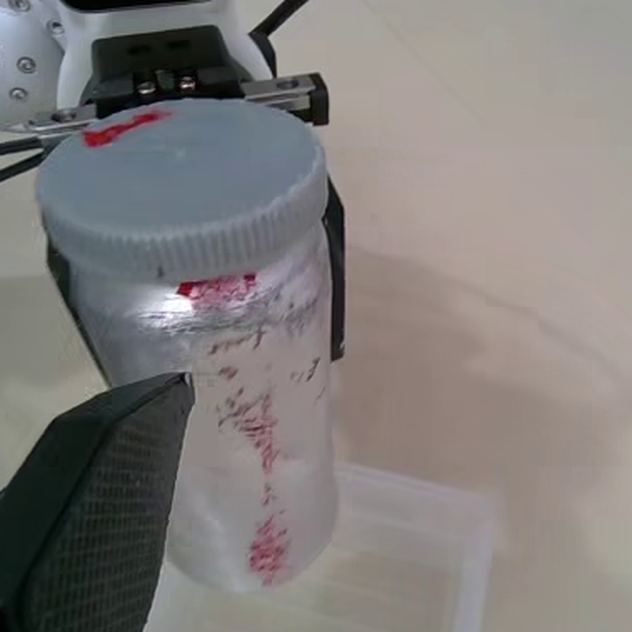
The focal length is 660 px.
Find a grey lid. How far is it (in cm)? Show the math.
Position in the image: (205, 187)
Edge pixels: (37, 190), (326, 190)
Span in pixels = 326 − 37 = 289 px
True span ≈ 4.7 cm
Depth = focal length × true span ÷ span in pixels = 660 × 4.7 ÷ 289 = 10.7 cm
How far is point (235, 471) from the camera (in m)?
0.131
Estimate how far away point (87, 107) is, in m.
0.161
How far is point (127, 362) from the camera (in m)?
0.115
